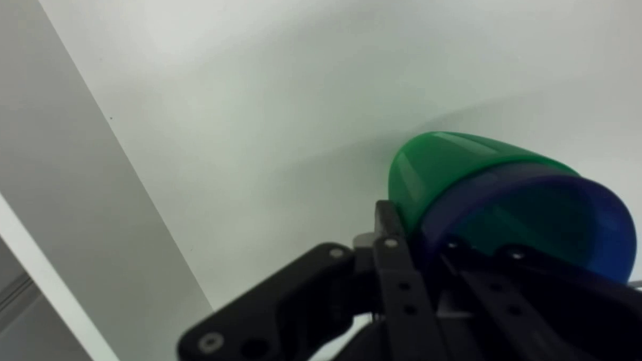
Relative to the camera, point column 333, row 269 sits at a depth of 11.3 cm.
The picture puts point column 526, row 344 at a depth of 7.6 cm.
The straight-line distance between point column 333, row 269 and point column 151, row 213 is 20.9 cm.
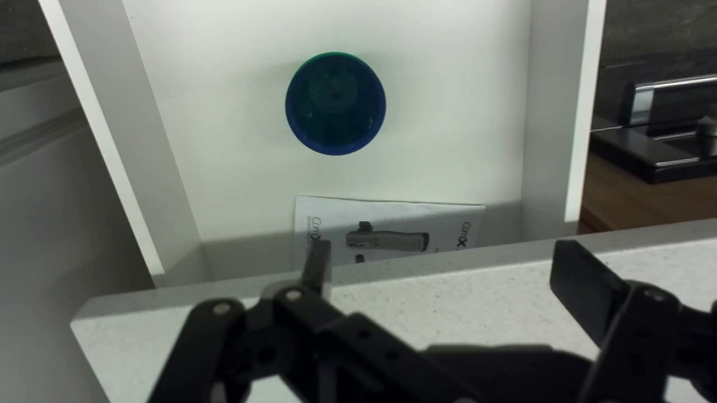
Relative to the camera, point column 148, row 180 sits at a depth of 37.1 cm.
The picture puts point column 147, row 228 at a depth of 36.0 cm.
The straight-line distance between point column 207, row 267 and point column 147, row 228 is 13.0 cm.
